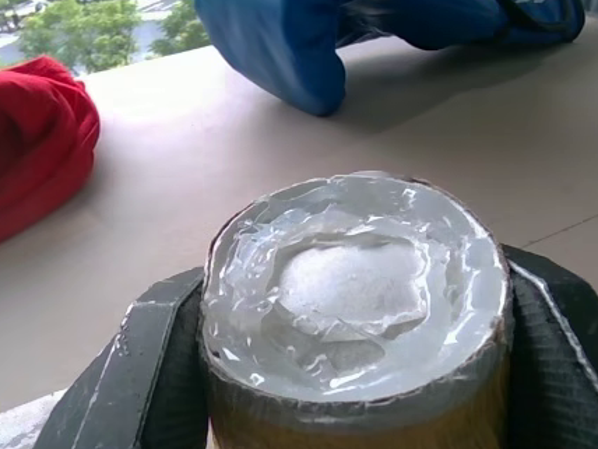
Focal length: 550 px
1. How far off is the spot at pixel [239, 404] from whoever took this picture? Use millimeters.
73
2. In this picture, how far from the camera is the spot at pixel [426, 241]? Use millimeters.
91
3. Please report the distance between the lens and the spot at pixel [477, 314]. Use millimeters.
75
4. Estimate how far the spot at pixel [239, 404] lies from the spot at pixel [563, 333] in the physical scene. Use millimeters.
42
5. what's the real distance the spot at pixel [24, 218] to the spot at pixel [439, 266]
Use millimeters.
255
